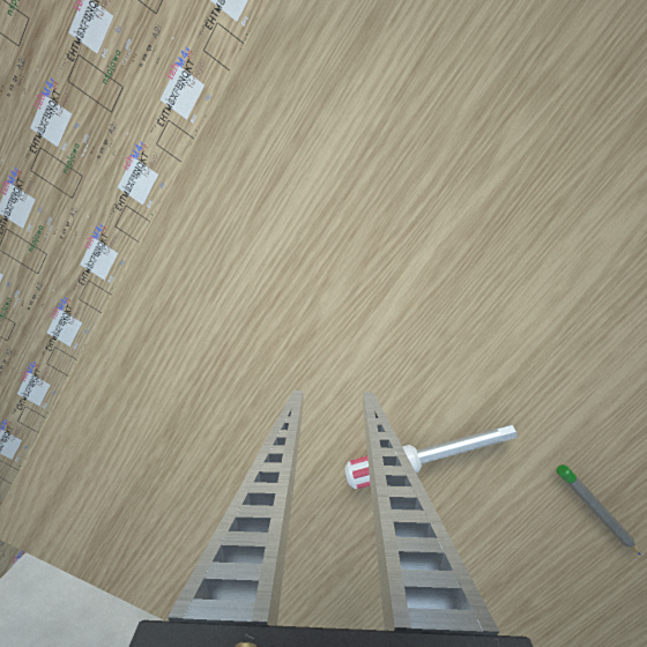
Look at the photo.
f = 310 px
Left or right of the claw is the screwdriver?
Right.
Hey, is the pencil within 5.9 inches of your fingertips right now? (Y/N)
N.
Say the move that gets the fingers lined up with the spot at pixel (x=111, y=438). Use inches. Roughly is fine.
Left by 6 inches / down by 3 inches.
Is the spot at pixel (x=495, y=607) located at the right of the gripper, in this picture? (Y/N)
Y.
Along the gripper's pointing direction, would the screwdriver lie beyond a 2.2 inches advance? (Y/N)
N.
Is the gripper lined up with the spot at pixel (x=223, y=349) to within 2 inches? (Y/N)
N.
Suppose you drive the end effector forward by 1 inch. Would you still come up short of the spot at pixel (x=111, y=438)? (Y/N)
Y.
